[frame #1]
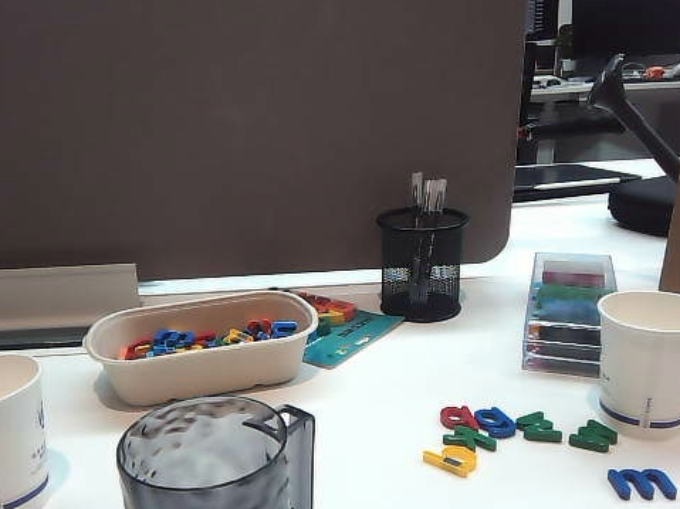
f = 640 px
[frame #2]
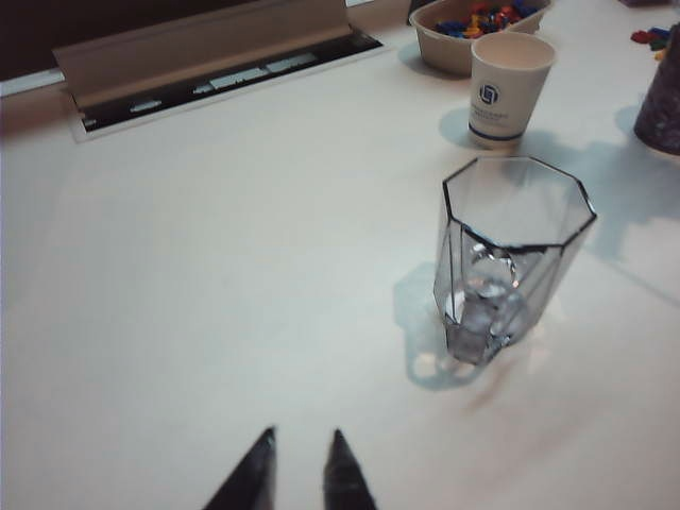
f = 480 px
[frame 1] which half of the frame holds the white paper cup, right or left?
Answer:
left
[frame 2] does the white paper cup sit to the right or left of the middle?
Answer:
right
